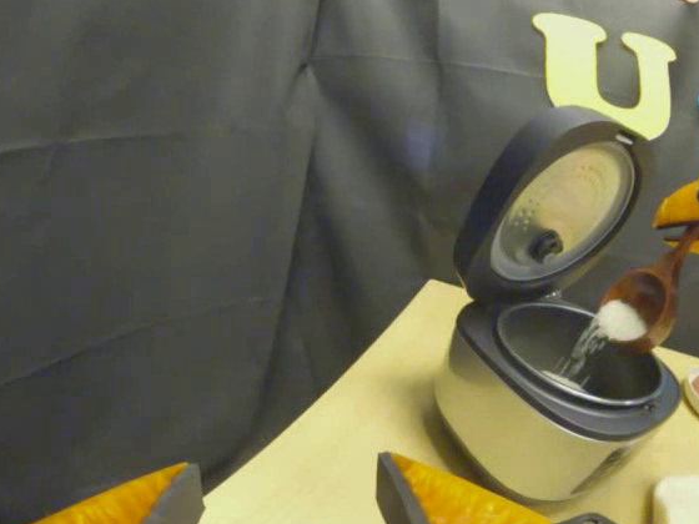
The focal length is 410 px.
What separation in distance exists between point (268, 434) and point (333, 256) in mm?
654

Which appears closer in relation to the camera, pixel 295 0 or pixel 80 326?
pixel 80 326

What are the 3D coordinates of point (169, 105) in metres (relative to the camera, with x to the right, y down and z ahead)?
(-0.311, -0.324, 0.608)

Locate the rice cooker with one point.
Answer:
[553, 404]

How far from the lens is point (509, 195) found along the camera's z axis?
13.89 inches

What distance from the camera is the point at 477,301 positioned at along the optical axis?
18.71 inches

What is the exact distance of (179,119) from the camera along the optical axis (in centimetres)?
63.4

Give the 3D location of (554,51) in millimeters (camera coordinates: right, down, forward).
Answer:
(497, -554, 717)

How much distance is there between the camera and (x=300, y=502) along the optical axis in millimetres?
331

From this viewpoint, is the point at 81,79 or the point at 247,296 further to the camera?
the point at 247,296

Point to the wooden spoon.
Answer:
(647, 292)

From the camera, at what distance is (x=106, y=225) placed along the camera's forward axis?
1.871 feet

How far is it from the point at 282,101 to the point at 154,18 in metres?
0.381

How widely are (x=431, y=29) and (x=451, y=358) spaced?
868 millimetres

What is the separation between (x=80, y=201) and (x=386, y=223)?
2.352ft

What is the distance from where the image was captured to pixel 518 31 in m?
0.733

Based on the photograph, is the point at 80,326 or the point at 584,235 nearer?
the point at 584,235

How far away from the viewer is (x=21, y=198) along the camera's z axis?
430mm

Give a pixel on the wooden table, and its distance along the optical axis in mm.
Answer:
(303, 517), 313 mm

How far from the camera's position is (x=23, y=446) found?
1.524 ft
